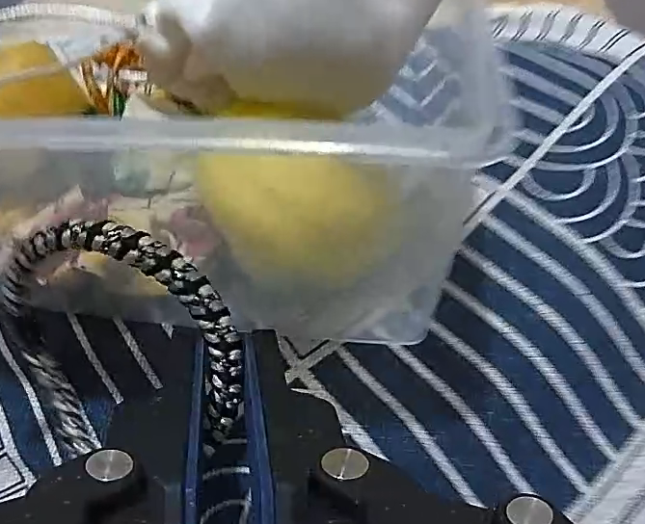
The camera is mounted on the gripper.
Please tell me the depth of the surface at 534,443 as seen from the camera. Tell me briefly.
Somewhere near 12.9 cm.
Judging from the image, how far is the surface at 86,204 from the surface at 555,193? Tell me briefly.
Best guess: 12.2 cm.
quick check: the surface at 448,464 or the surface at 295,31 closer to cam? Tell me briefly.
The surface at 295,31, by the look of it.
